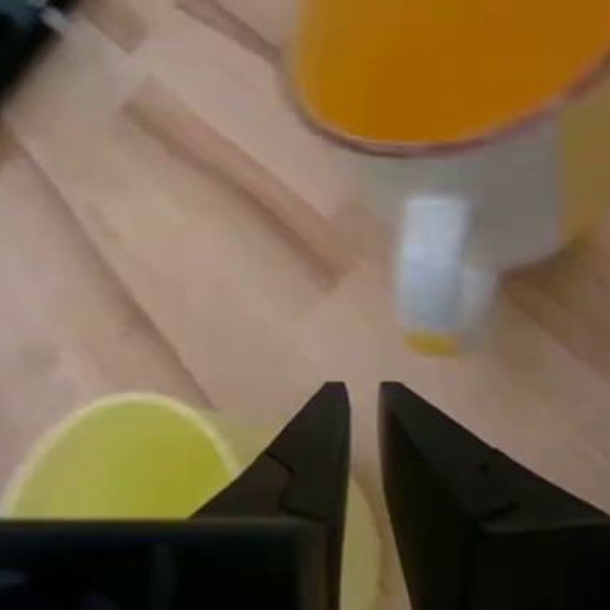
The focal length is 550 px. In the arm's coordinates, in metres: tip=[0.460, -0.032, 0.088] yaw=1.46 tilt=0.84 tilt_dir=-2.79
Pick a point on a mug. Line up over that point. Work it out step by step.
Mug: pixel (136, 460)
Spot straight below the gripper: (471, 452)
Gap right in the image: about -0.087 m
Gap up in the image: about -0.005 m
Image right, in the arm's axes = (cos(yaw), sin(yaw)) = (cos(1.46), sin(1.46)) = (0.111, 0.994)
Image up, in the arm's axes = (-sin(yaw), cos(yaw)) = (-0.994, 0.111)
Move = gap right * image right + gap up * image up = -0.087 * (0.111, 0.994) + (-0.005) * (-0.994, 0.111) = (-0.005, -0.087) m
Target = tip + move = (0.460, -0.032) + (-0.005, -0.087) = (0.455, -0.119) m
Length of the move = sqrt((-0.005)^2 + (-0.087)^2) = 0.087 m
Lined up already (within 0.02 m)? 0.087 >= 0.02, so no
